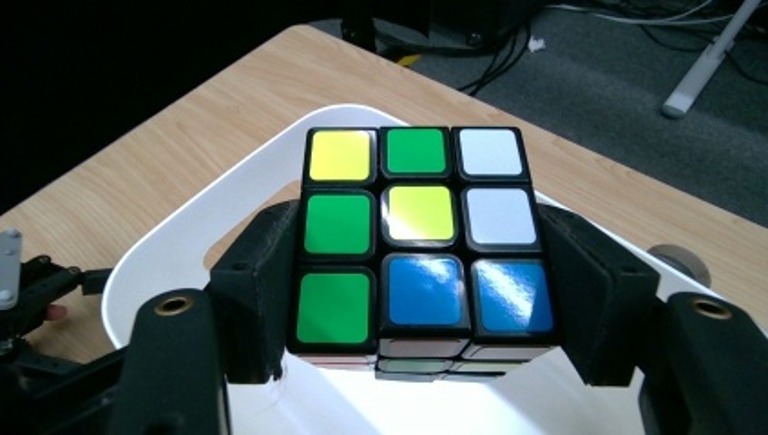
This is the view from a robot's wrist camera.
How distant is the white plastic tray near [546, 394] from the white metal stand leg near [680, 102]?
I'd say 54.0in.

